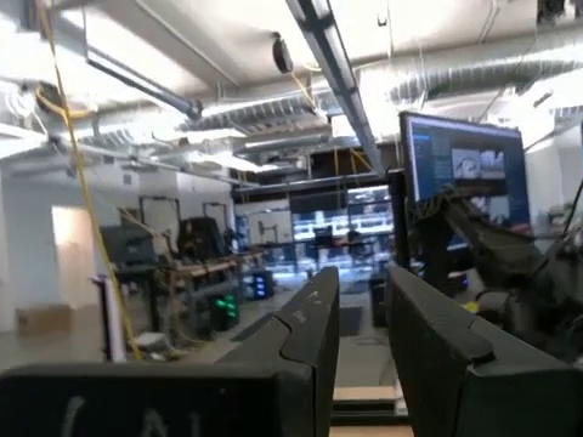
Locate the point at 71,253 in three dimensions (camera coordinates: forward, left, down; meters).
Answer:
(5.458, 2.927, 0.465)

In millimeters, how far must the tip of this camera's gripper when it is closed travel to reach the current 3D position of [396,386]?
877

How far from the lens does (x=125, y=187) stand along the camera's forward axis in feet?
18.07

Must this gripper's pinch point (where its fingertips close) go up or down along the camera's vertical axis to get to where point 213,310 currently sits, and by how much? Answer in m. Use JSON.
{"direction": "down", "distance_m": 1.074}

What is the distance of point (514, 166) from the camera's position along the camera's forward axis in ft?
4.64

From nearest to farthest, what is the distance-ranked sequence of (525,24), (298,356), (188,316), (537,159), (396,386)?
(298,356)
(396,386)
(525,24)
(188,316)
(537,159)

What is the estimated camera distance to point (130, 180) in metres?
5.57

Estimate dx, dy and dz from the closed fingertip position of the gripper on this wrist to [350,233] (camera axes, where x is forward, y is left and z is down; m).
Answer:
(5.588, -0.847, 0.203)

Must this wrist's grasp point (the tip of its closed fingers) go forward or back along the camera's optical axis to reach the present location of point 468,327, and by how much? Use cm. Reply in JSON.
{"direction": "back", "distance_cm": 4.1}

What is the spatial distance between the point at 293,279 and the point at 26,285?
11.195ft

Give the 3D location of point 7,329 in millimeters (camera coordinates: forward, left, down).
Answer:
(5081, 3482, 1373)

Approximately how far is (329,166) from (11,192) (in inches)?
165.63

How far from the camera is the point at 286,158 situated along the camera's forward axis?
238.29 inches

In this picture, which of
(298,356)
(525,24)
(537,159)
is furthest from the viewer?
(537,159)

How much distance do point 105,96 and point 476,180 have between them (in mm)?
4288

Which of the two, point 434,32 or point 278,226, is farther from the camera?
point 278,226

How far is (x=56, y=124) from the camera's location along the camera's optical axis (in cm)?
453.0

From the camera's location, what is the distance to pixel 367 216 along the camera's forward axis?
567.5 centimetres

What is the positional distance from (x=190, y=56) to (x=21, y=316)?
12.424ft

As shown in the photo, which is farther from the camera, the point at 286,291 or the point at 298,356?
the point at 286,291

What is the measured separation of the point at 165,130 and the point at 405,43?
9.238 ft

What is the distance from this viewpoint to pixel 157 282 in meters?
4.18

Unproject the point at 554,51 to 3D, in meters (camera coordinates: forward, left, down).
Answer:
(3.513, -2.491, -1.585)

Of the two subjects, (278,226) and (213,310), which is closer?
(213,310)

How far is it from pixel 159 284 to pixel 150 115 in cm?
188.6

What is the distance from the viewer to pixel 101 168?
545.4 cm

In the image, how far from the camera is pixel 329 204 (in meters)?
5.82
